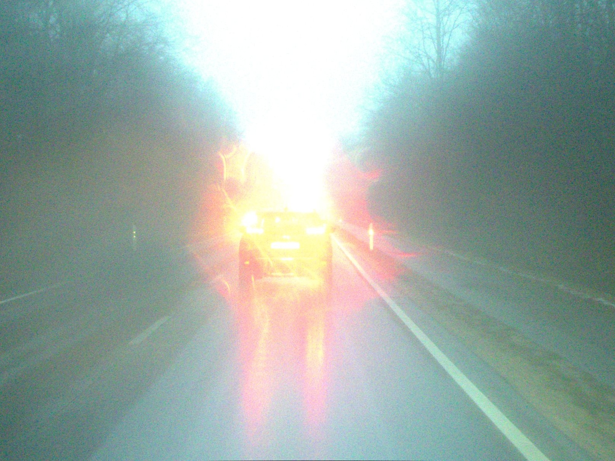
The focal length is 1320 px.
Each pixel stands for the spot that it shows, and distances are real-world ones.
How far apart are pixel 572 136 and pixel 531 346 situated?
32.2 m

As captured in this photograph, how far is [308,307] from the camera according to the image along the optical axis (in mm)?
23483

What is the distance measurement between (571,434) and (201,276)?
1454 cm

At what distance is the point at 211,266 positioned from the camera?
23.4 meters

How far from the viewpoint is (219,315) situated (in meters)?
23.3

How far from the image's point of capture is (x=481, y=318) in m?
18.5

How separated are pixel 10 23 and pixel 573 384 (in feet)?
189

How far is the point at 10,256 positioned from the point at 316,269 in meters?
23.8

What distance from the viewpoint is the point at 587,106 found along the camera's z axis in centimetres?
4352

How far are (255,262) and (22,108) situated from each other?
45.2 m

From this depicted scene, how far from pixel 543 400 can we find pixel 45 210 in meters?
42.4

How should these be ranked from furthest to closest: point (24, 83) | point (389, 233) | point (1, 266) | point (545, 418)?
point (24, 83) > point (389, 233) > point (1, 266) > point (545, 418)

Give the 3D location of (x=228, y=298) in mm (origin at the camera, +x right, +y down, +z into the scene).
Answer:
(-1405, 1193, 23365)

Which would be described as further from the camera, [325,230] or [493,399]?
[325,230]

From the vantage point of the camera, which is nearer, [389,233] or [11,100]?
[389,233]

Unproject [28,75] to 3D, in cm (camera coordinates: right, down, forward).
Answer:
(-1425, -789, 6729)

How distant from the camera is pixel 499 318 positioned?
1851 cm

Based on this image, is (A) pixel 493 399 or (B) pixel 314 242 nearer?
(A) pixel 493 399

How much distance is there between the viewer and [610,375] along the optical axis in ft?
40.6

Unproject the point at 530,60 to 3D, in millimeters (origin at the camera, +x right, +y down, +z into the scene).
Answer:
(7884, -5979, 46524)

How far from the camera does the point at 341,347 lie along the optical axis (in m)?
23.6

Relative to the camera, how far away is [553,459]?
809cm

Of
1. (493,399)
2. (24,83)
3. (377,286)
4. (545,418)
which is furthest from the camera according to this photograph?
(24,83)
